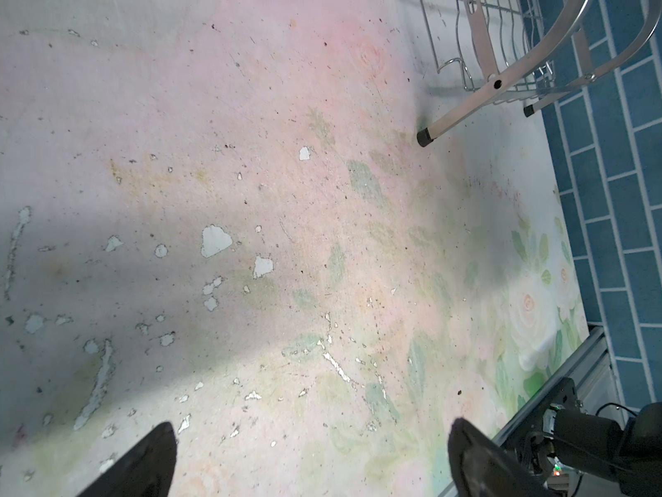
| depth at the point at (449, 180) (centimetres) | 33.6 |
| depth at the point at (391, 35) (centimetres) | 31.3 |
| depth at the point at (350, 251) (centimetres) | 23.6 |
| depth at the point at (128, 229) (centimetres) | 14.7 |
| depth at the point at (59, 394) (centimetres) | 11.9 |
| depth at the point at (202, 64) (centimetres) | 18.7 |
